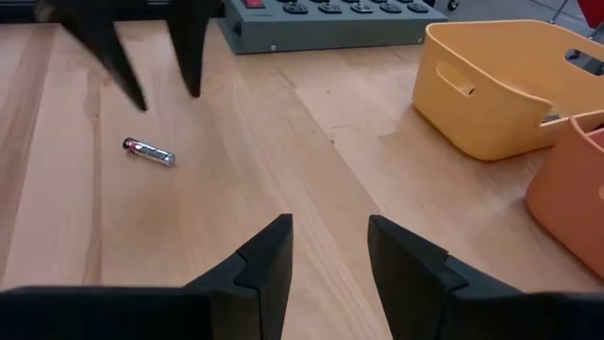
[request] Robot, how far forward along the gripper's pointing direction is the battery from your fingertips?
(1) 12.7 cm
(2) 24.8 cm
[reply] (1)
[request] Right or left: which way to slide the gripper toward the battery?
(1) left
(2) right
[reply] (1)
